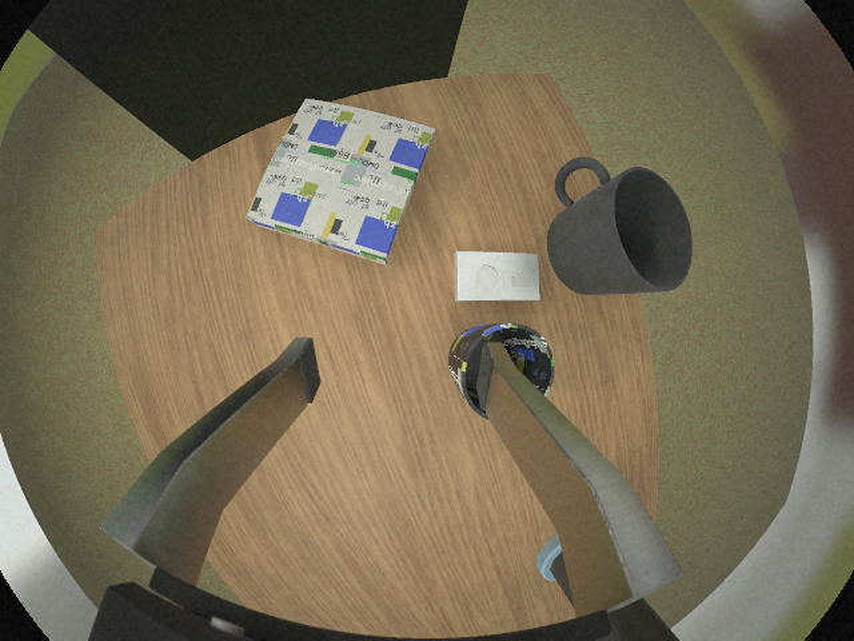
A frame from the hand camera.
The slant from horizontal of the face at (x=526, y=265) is 0 degrees.
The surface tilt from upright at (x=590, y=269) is 1 degree.
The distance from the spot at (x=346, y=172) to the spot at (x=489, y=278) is 0.156 metres.
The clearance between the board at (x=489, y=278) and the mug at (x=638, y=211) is 0.018 metres.
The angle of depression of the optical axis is 84 degrees.
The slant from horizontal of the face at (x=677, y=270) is 89 degrees.
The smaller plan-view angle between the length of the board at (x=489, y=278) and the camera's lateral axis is 1 degree.
